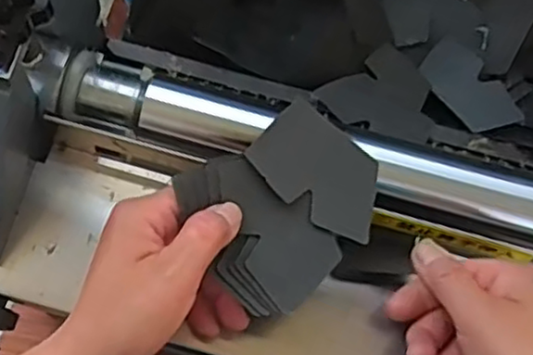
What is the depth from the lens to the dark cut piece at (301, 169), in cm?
37.1
